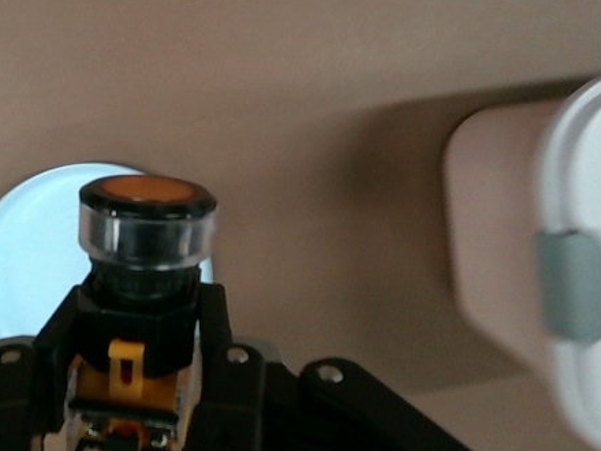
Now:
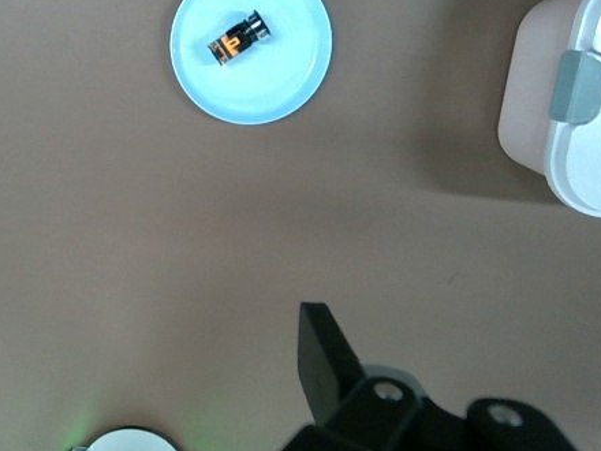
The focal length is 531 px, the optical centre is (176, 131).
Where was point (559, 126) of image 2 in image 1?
[567, 347]
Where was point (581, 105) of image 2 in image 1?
[586, 315]
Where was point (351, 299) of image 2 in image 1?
out of view
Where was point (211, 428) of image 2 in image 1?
out of view
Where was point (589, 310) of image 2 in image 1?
out of view
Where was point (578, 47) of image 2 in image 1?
[556, 225]
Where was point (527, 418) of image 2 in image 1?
on the gripper
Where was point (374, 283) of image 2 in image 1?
out of view
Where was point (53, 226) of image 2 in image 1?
out of view
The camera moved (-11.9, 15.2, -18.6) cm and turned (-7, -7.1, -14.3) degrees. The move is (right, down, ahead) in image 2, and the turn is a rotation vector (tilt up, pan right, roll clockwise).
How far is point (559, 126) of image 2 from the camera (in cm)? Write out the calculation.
In image 1: (567, 347)
Lens distortion: small
Corrected for the turn = (567, 347) rotated by (7, 7.1, 14.3) degrees = (589, 392)
Shift in y = 392 − 126 = 266 px
Pixels from centre = 392 − 131 = 261 px
Depth = (focal length × move down − pixels from centre × move ahead) ÷ shift = (531 × 15.2 − 261 × (-18.6)) ÷ 266 = (8071.2 − (-4854.6)) ÷ 266 = 12925.8 ÷ 266 = 48.6 cm
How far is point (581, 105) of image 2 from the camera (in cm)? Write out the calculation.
In image 1: (586, 315)
Lens distortion: small
Corrected for the turn = (586, 315) rotated by (7, 7.1, 14.3) degrees = (622, 368)
Shift in y = 368 − 105 = 263 px
Pixels from centre = 368 − 131 = 237 px
Depth = (focal length × move down − pixels from centre × move ahead) ÷ shift = (531 × 15.2 − 237 × (-18.6)) ÷ 263 = (8071.2 − (-4408.2)) ÷ 263 = 12479.4 ÷ 263 = 47.5 cm
